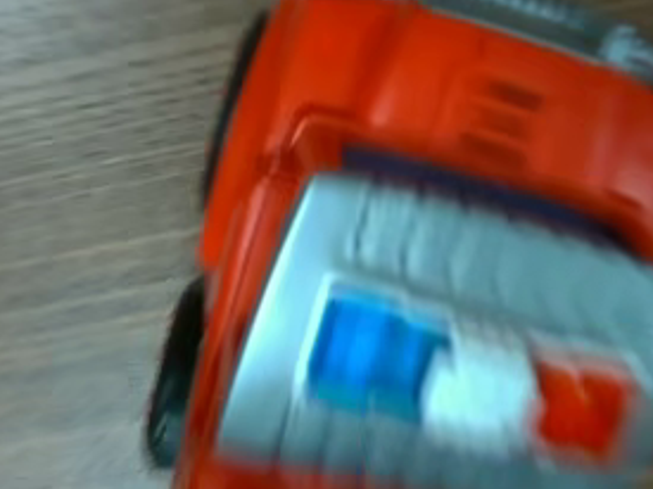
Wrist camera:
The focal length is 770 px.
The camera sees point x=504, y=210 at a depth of 7 cm.
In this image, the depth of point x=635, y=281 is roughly 7 cm.
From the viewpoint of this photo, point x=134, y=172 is 13 cm away.
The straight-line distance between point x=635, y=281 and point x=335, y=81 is 4 cm.
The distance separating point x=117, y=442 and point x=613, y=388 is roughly 11 cm.
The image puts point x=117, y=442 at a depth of 15 cm.
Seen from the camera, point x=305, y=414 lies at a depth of 7 cm.
